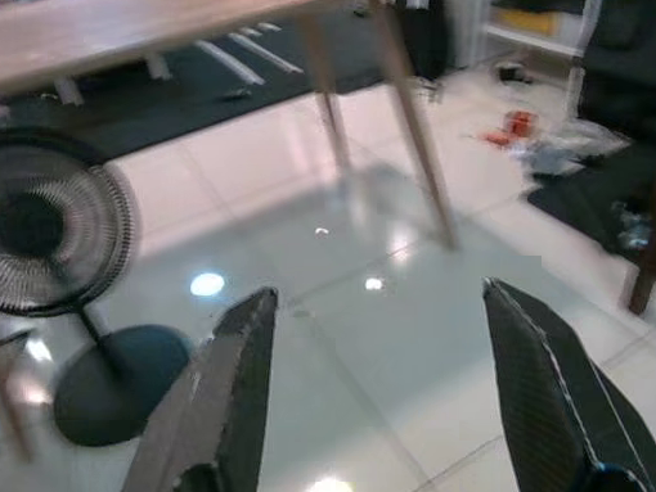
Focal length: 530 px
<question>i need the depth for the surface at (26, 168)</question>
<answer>About 83.0 centimetres</answer>
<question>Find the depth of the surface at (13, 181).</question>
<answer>About 82.4 centimetres</answer>
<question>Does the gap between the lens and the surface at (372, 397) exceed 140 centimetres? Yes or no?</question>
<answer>No</answer>
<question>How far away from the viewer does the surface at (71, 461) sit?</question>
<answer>About 95.2 centimetres</answer>
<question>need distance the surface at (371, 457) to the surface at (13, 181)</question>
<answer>About 73.2 centimetres</answer>
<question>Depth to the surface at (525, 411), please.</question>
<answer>About 8.6 centimetres</answer>
